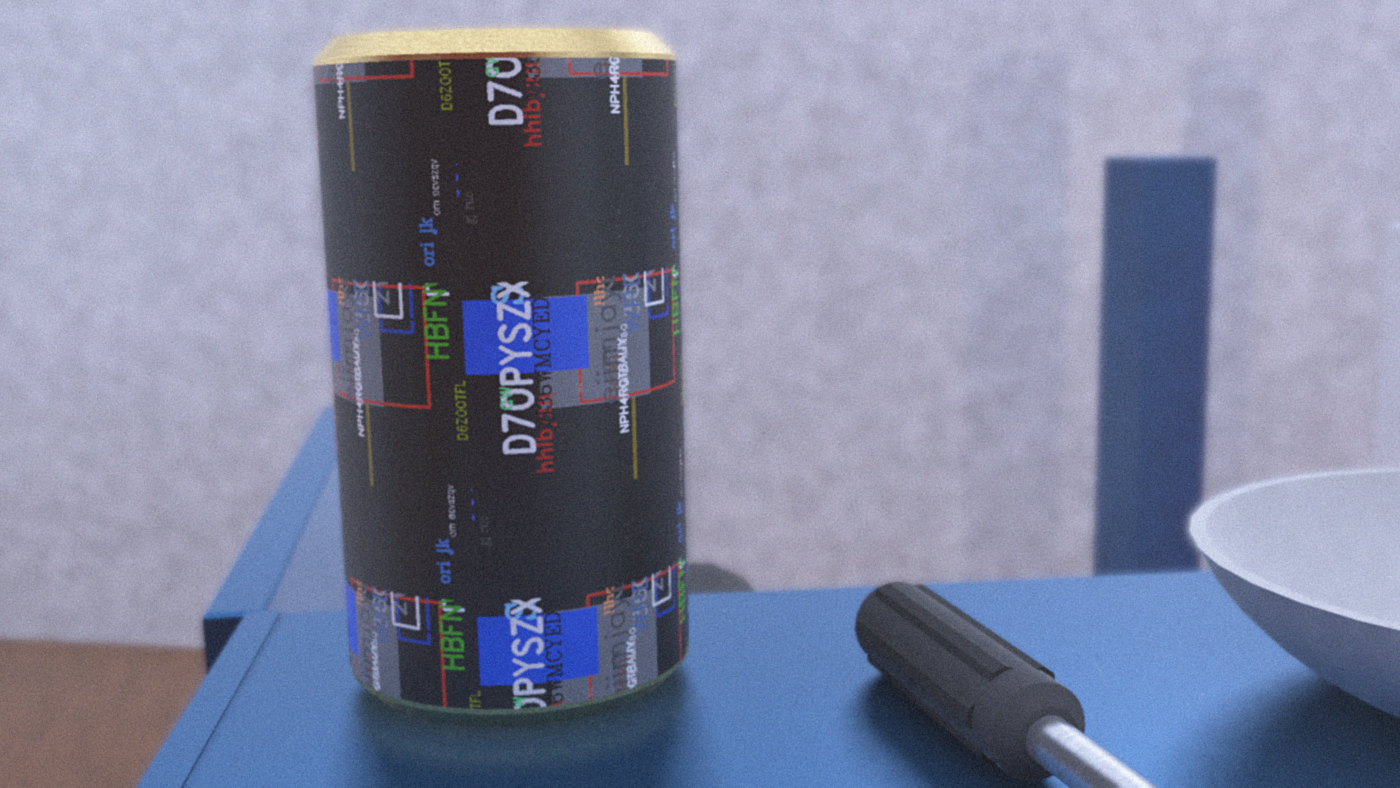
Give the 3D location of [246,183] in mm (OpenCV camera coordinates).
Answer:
(-1188, -551, 4033)

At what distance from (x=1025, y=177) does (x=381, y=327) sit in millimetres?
3538

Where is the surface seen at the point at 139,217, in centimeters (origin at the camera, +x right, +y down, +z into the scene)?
(-149.5, -47.1, 410.7)

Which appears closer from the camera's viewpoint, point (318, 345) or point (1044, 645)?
point (1044, 645)

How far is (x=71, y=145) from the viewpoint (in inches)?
161.61

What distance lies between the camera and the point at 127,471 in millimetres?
4251

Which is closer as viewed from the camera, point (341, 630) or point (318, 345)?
point (341, 630)

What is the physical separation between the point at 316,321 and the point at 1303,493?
391.7cm

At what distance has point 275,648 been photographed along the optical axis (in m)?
0.32

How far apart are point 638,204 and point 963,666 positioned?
0.10 meters

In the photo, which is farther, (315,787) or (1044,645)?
(1044,645)

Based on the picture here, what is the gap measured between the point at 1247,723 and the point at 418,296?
16.2 centimetres

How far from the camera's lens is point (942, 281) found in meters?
3.75

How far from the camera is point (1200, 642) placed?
0.31 m

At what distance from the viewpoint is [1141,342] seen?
8.478 feet

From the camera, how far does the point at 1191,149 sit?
3587 millimetres

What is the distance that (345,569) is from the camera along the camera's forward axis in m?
0.29
